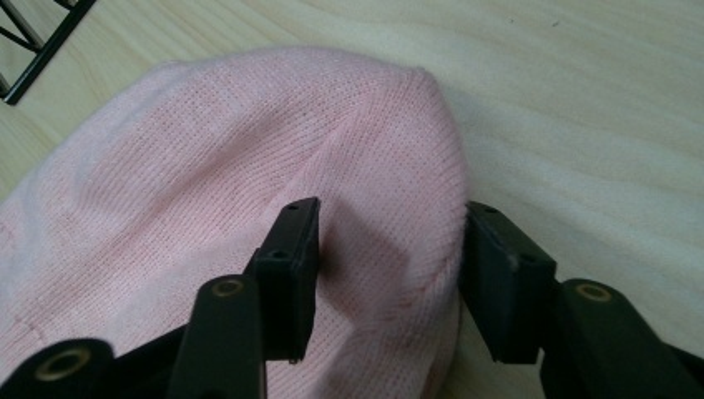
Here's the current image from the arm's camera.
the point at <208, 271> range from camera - 11.8cm.
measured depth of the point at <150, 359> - 6.1cm.
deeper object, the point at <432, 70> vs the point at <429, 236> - The point at <432, 70>.
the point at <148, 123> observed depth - 11.2cm.
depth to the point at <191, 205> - 12.3cm.
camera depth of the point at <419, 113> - 9.4cm.
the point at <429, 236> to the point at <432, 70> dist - 7.3cm.
